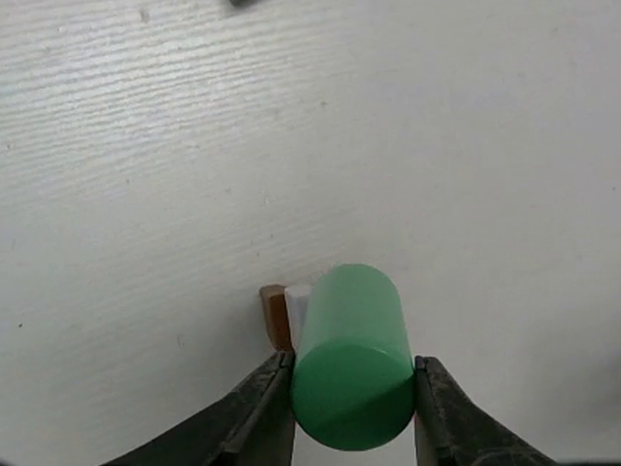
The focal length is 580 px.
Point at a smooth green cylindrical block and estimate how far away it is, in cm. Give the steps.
Position in the image: (347, 322)
Edges: (297, 357), (412, 357)
Apparent size = 412 - 297 = 115 px
Actual size: about 2.6 cm
Distance from the camera = focal length * actual size / apparent size = 580 * 2.6 / 115 = 13.1 cm
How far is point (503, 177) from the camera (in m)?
0.334
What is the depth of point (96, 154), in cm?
26.4
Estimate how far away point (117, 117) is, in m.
0.264
